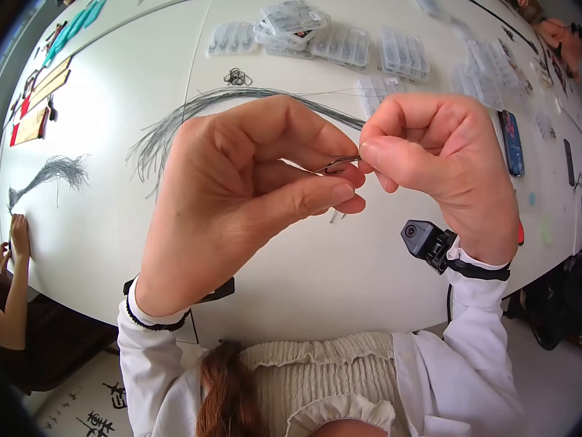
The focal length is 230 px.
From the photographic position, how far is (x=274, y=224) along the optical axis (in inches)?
3.60

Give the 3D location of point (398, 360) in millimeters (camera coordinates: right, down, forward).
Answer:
(104, 142, 171)

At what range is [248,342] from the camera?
251mm

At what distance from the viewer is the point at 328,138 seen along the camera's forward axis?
0.09m

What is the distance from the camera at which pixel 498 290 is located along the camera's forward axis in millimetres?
156

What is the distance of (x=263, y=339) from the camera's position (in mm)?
259

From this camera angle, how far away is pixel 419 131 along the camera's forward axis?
3.97 inches

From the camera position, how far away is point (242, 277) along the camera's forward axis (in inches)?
9.79

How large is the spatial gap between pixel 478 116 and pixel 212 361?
10.04 inches

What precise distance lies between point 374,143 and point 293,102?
40mm

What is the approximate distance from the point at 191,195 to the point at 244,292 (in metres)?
0.20

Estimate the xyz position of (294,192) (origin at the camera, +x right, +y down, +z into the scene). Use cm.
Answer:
(0.2, -1.1, 9.5)

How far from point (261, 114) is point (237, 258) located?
5.7cm

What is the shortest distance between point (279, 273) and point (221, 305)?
85 millimetres

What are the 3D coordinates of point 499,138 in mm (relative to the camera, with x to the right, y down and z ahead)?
(387, -150, 260)

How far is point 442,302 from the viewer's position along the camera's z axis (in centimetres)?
29.2

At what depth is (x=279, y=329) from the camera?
0.26m
